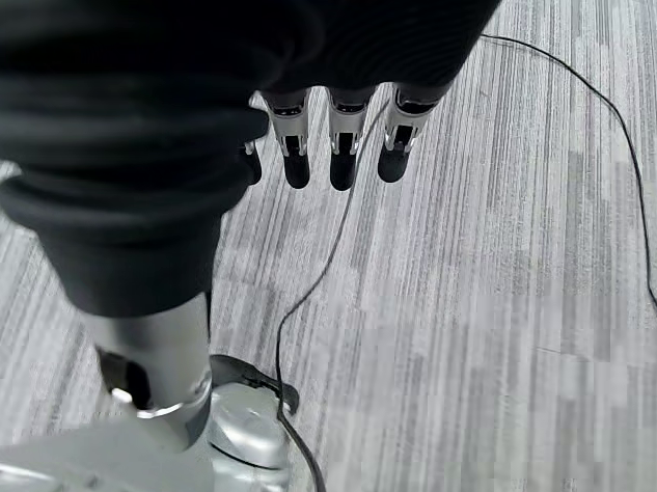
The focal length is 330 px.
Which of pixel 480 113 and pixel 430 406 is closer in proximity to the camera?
pixel 430 406

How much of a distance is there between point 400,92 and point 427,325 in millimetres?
564

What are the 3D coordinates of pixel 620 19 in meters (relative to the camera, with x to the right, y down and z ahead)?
(0.697, -0.542, 0.824)

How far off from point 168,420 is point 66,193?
2.32 inches

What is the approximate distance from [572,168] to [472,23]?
31.86 inches

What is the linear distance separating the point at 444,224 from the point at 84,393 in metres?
0.74

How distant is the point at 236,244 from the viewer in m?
0.64

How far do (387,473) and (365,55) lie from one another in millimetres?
642

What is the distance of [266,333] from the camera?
1.964 feet

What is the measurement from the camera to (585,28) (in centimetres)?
81.3

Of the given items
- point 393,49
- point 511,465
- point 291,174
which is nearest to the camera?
point 393,49

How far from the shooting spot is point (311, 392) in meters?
0.57

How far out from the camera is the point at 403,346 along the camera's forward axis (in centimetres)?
59.9

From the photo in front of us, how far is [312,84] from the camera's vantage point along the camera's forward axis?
0.08m

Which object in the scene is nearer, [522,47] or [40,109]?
[40,109]

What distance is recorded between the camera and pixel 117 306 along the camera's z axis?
0.191ft

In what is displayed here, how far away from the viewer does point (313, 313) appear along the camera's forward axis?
60.8cm

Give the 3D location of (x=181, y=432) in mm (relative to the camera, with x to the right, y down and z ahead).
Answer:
(-38, 48, 81)

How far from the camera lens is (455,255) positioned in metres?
0.65

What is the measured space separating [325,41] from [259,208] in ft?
2.02

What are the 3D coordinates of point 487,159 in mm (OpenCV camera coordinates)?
(329, -179, 710)

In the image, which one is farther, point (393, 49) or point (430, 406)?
point (430, 406)

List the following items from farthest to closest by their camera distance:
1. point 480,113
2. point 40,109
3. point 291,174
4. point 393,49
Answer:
point 480,113, point 291,174, point 393,49, point 40,109
